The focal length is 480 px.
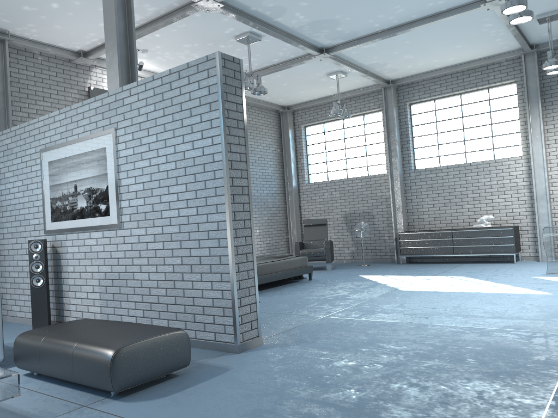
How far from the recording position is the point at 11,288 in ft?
20.5

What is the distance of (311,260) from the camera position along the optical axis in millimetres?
10122

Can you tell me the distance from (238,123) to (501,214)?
23.6 feet

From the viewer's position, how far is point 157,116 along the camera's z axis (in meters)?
4.49

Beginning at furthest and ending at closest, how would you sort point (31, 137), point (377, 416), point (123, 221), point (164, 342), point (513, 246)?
point (513, 246)
point (31, 137)
point (123, 221)
point (164, 342)
point (377, 416)

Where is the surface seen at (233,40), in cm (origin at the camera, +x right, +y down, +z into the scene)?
(-73, -269, 770)

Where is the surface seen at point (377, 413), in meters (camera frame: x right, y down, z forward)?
(0.52, 1.07, 2.53)

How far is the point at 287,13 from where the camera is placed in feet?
22.4

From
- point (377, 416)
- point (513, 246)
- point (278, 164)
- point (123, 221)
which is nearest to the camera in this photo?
point (377, 416)

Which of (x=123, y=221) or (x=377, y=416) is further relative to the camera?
(x=123, y=221)

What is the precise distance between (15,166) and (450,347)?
18.1ft

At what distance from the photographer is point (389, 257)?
10.9 m

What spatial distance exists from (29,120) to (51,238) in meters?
2.56

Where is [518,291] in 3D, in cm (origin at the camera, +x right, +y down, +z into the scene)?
(294, 101, 594)

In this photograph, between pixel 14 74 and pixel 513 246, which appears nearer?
pixel 14 74

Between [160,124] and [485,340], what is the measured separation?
3.34 metres

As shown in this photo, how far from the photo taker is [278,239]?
11977 millimetres

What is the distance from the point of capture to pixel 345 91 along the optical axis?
36.9ft

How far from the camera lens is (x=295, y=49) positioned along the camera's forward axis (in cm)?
830

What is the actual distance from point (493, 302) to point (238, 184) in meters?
3.22

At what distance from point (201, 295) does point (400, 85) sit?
8.13 m

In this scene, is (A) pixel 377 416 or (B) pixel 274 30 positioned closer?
(A) pixel 377 416

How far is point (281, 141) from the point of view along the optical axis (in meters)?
12.4
